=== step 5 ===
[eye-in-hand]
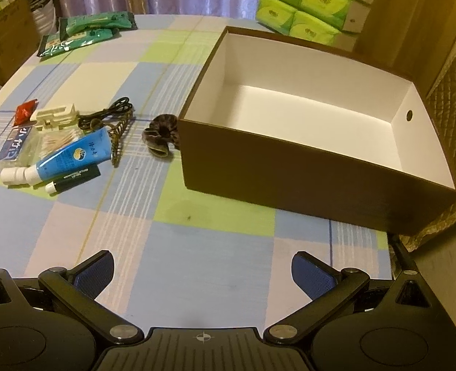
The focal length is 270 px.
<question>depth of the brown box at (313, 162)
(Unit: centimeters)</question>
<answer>25.8</answer>
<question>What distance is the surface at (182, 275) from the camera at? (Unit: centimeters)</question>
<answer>28.3</answer>
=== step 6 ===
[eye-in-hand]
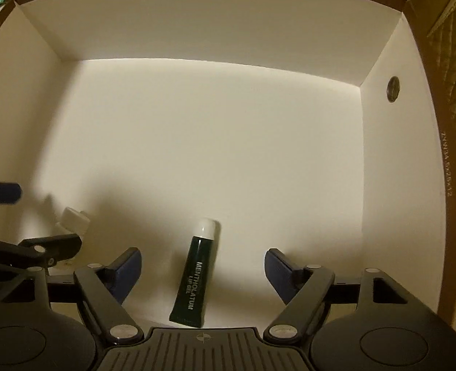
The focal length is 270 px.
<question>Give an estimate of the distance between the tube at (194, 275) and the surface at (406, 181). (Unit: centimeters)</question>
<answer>15.6</answer>
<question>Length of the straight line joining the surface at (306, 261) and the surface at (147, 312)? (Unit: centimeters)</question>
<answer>12.9</answer>
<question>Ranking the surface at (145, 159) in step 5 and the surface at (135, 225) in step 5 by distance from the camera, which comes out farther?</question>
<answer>surface at (145, 159) in step 5</answer>
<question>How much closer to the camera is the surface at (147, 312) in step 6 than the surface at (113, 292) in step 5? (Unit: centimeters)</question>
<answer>7.3</answer>
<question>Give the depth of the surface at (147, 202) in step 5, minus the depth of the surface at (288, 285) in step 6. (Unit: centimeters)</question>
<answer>21.9</answer>
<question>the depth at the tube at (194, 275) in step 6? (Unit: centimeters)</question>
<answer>18.7</answer>
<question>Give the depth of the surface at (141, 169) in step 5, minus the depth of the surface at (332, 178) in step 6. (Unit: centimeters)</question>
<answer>14.6</answer>
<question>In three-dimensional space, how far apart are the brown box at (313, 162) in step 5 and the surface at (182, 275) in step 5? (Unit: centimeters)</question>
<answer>18.1</answer>
